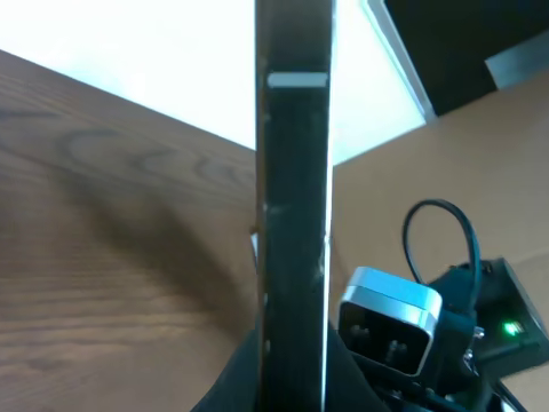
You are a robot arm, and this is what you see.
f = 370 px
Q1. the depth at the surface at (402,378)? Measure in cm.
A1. 17.9

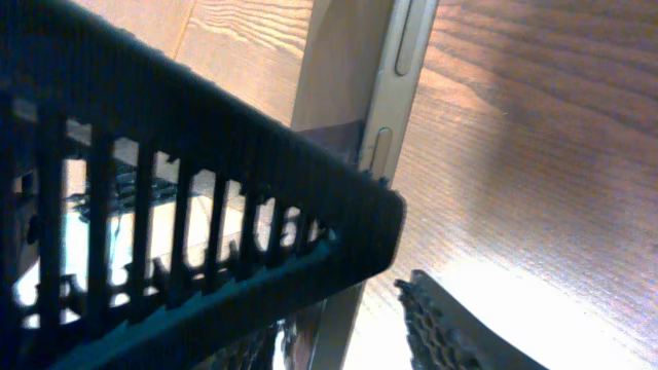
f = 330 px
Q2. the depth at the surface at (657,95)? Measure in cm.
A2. 16.0

